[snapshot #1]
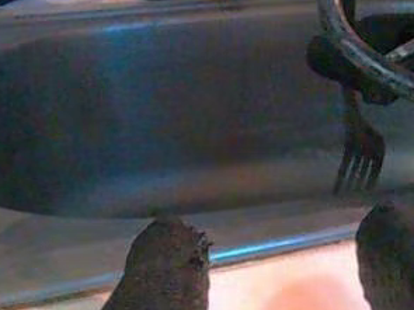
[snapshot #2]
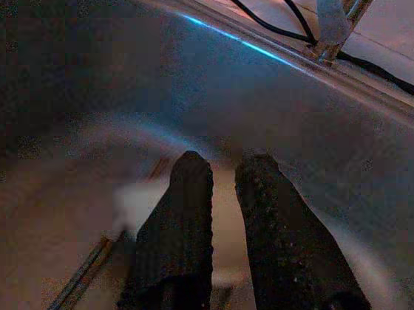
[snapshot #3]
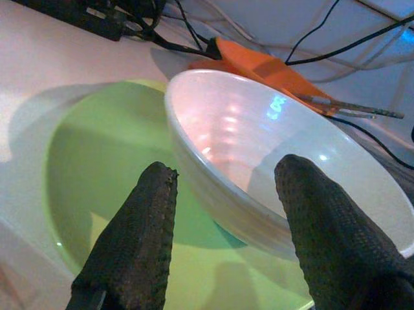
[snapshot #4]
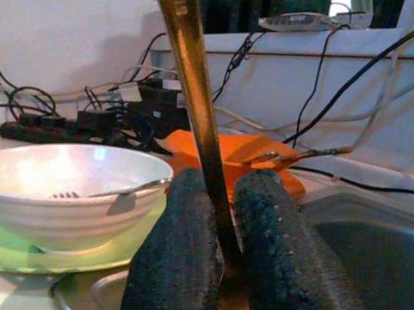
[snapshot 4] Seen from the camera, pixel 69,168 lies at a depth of 33.9 centimetres.
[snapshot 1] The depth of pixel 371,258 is 9.3 centimetres.
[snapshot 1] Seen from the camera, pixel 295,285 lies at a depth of 15.5 centimetres.
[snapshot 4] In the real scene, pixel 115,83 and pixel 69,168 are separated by 58.1 centimetres, point to point.
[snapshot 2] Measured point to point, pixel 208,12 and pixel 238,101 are 10.4 centimetres apart.
